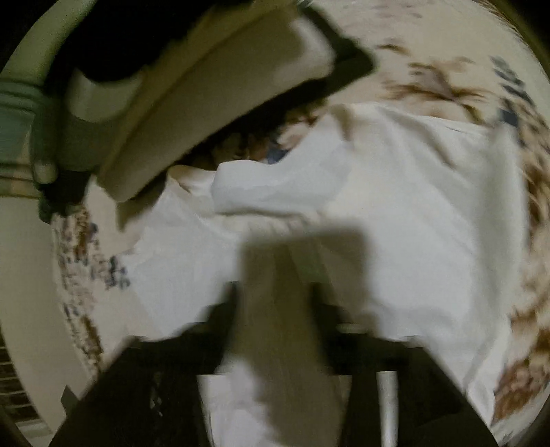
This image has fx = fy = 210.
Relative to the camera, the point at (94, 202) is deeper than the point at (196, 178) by 140 millimetres.
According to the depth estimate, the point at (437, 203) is 119 millimetres from the camera.
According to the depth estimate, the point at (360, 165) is 148 millimetres from the camera.
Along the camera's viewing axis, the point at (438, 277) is 117 millimetres out.
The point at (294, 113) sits 170 millimetres from the camera.
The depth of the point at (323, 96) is 159 millimetres.
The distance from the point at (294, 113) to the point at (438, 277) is 181 millimetres.
